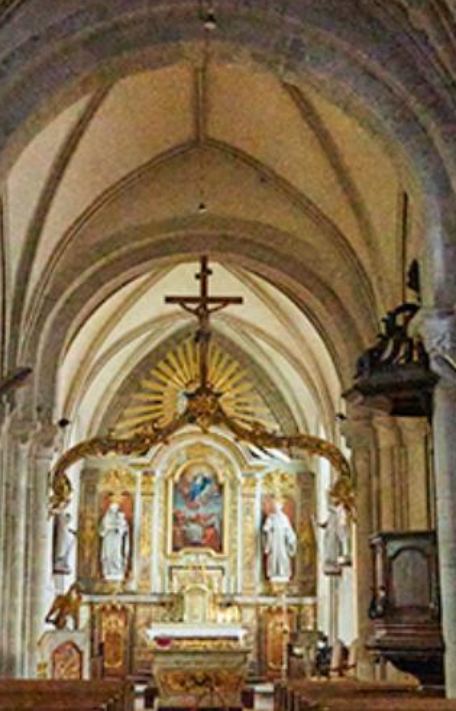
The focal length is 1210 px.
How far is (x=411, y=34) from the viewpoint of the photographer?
12979mm

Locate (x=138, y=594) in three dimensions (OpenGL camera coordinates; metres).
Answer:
(-2.28, -6.03, -30.83)

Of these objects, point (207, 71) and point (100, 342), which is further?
point (100, 342)

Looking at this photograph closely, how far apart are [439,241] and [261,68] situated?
2.89m

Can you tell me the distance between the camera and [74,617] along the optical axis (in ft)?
87.9

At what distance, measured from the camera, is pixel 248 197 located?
19.6 meters

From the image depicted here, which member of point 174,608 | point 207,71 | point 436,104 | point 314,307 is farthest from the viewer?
point 174,608

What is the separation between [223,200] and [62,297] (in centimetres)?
307

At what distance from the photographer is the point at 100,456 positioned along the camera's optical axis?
31.9m

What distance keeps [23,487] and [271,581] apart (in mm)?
12927

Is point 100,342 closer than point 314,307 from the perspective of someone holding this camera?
No

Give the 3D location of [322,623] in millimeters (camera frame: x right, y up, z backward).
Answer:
(2261, -6442, -29486)

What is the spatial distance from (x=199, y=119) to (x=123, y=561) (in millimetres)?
15645

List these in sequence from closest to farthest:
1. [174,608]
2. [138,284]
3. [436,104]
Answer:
1. [436,104]
2. [138,284]
3. [174,608]

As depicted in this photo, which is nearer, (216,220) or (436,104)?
(436,104)

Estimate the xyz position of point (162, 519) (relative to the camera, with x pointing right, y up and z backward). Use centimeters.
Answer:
(-170, -424, -3160)

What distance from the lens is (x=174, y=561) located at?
103ft

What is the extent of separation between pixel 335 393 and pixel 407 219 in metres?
9.24

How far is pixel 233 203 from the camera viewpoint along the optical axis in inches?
779

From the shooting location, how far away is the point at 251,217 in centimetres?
1993

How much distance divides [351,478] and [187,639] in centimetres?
713

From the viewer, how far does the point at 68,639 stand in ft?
63.7

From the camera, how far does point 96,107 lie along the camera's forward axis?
16.6 meters
